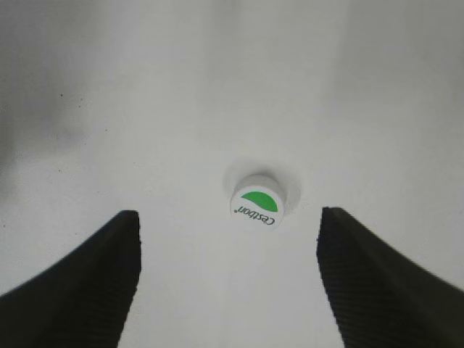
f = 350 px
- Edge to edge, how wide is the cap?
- 2.9 centimetres
